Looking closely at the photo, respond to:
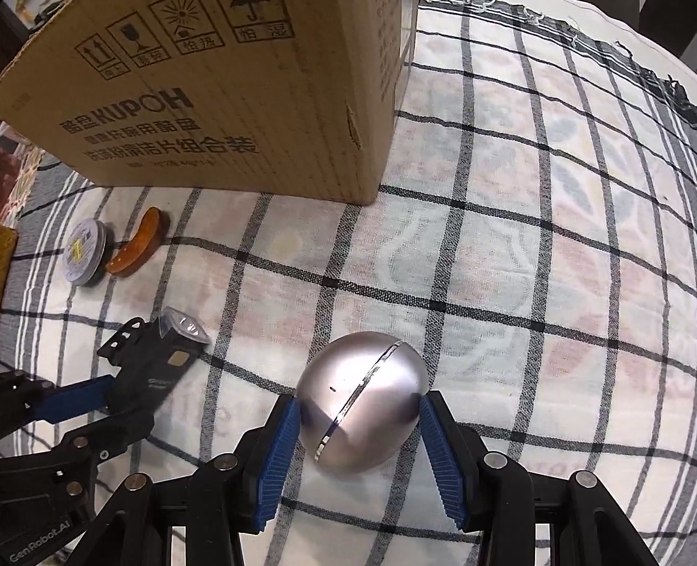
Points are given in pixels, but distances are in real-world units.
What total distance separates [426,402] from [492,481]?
4.4 cm

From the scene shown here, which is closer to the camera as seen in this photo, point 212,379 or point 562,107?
point 212,379

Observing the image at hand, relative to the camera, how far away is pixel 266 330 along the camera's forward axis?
15.6cm

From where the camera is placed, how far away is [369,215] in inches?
6.50

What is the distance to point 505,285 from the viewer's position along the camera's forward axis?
5.82 inches

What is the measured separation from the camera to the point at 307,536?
12.5 cm

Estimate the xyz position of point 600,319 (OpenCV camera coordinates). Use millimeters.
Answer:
(140, 16, 136)

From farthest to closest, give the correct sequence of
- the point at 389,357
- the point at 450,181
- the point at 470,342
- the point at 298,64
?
1. the point at 450,181
2. the point at 470,342
3. the point at 389,357
4. the point at 298,64

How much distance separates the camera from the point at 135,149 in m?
0.135

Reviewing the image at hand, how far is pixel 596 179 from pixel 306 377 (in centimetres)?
21.6

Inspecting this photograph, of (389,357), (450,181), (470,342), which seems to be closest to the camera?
(389,357)

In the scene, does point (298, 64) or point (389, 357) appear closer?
point (298, 64)

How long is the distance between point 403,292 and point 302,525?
5.15 inches

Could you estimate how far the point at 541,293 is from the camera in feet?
0.474

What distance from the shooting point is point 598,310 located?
0.451 feet

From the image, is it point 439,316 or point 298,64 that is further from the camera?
point 439,316

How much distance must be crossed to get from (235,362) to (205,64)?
135mm

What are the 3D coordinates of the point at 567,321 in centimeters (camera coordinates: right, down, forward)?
(11.5, 1.7, 13.9)

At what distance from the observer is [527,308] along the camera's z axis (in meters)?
0.143

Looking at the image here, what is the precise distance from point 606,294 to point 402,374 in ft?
0.435

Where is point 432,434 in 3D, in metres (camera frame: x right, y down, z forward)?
(0.027, 0.049, 0.092)

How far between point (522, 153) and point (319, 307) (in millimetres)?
156

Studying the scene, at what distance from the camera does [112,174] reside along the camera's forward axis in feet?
0.567
